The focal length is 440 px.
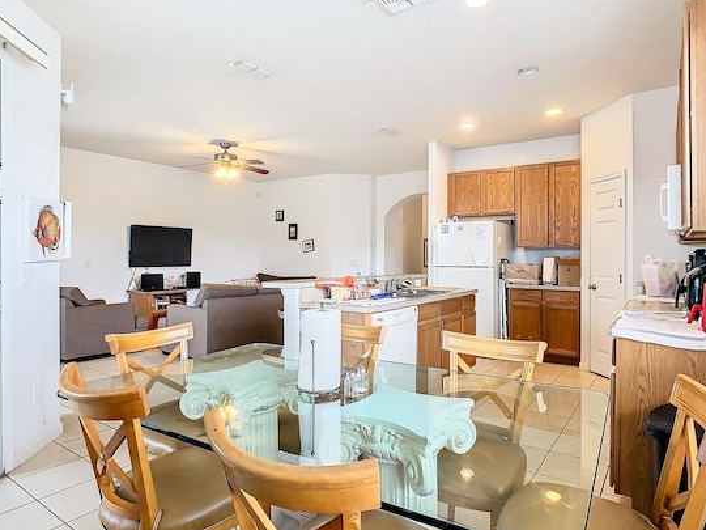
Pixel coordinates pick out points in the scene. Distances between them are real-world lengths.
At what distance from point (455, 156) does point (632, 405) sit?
4983 mm

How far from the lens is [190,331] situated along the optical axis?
2.54 metres

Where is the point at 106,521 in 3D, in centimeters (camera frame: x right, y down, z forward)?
(-75, 79, 137)

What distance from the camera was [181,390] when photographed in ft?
7.10

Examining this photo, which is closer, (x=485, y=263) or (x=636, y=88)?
(x=636, y=88)

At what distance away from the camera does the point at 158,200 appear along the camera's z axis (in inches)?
297

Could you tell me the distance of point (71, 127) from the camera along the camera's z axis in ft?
17.8

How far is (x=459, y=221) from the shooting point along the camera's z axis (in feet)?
19.4

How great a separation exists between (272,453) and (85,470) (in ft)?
5.69

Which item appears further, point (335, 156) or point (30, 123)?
point (335, 156)

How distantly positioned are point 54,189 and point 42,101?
0.55m

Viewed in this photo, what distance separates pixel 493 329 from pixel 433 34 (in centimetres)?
353

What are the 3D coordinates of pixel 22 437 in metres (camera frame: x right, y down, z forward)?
(-1.99, 1.04, 2.72)

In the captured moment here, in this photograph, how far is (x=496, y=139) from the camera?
18.7ft

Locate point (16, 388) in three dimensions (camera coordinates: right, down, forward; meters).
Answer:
(-1.99, 0.73, 2.67)

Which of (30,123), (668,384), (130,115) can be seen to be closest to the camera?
(668,384)

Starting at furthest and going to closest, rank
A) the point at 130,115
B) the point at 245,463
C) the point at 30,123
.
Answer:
the point at 130,115
the point at 30,123
the point at 245,463

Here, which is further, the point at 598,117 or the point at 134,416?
the point at 598,117

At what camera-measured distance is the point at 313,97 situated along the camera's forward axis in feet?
14.3

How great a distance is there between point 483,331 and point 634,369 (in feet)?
11.8

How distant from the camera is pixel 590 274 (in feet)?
15.5

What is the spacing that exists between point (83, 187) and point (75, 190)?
0.11 meters

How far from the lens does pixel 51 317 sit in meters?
3.01
